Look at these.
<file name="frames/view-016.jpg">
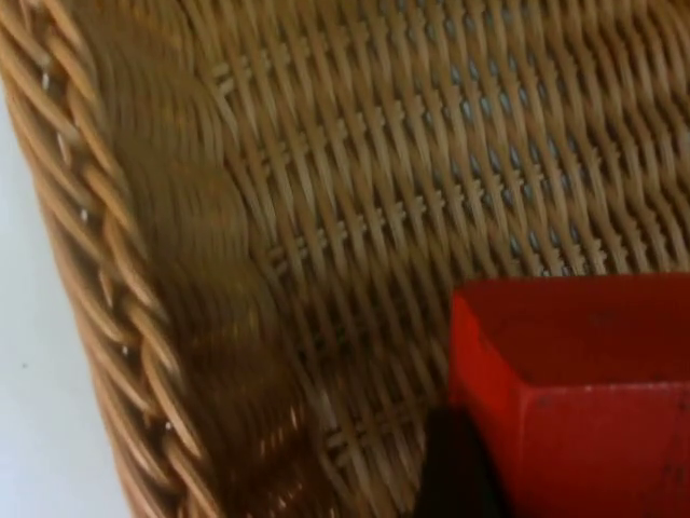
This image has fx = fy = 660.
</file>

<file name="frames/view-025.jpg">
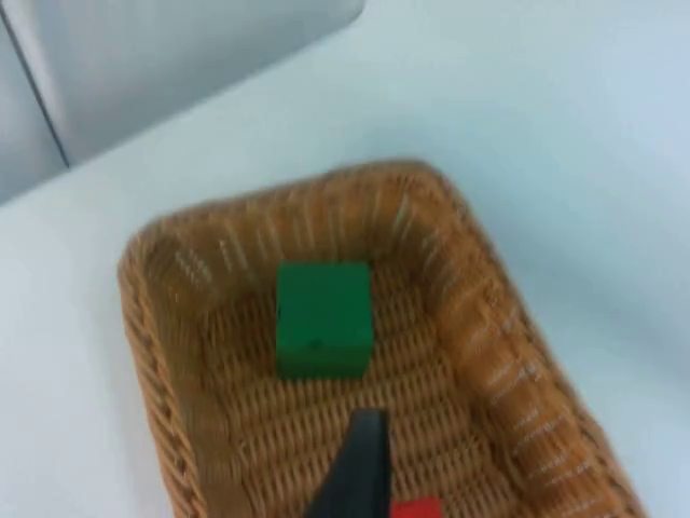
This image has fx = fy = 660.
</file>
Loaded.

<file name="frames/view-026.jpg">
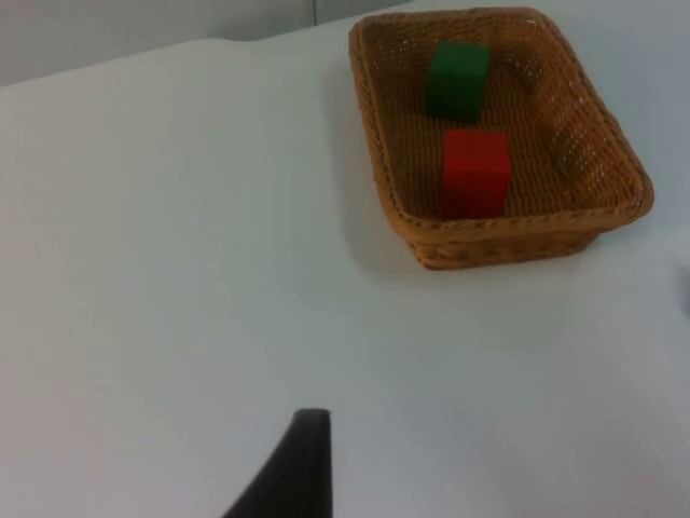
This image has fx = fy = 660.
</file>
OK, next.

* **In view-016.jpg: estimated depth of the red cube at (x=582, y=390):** 84 mm.
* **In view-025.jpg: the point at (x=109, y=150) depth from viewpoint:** 461 mm.
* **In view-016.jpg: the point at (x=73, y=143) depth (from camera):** 109 mm.
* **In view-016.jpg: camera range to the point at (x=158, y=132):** 132 mm.
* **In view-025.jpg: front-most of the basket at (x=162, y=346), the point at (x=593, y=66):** The basket at (x=162, y=346).
